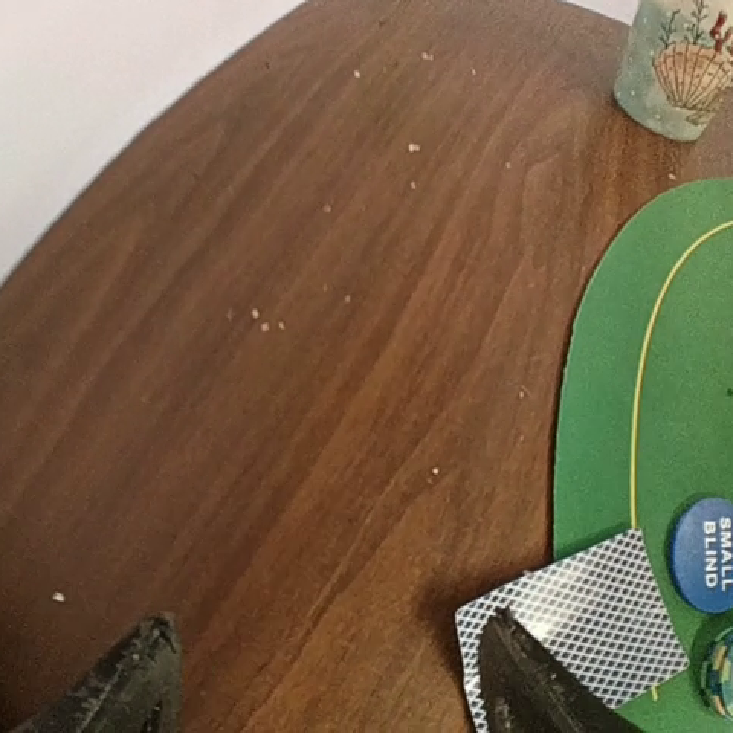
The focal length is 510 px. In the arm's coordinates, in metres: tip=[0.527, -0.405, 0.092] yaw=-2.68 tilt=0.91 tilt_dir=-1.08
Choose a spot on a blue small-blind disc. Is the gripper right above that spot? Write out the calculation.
Blue small-blind disc: pixel (712, 545)
Where the gripper would land: (338, 638)
Error right in the image ≈ 0.154 m
Error up in the image ≈ 0.020 m
Image right, in the arm's axes = (cos(yaw), sin(yaw)) = (cos(-2.68), sin(-2.68)) = (-0.895, -0.445)
Image up, in the arm's axes = (-sin(yaw), cos(yaw)) = (0.445, -0.895)
Move = error right × image right + error up × image up = 0.154 × (-0.895, -0.445) + 0.020 × (0.445, -0.895) = (-0.129, -0.086) m
Goal = tip + move = (0.527, -0.405) + (-0.129, -0.086) = (0.398, -0.491) m
Distance to move = √((-0.129)² + (-0.086)²) = 0.155 m
Lined up (within 0.02 m)? 0.155 ≥ 0.02, so no
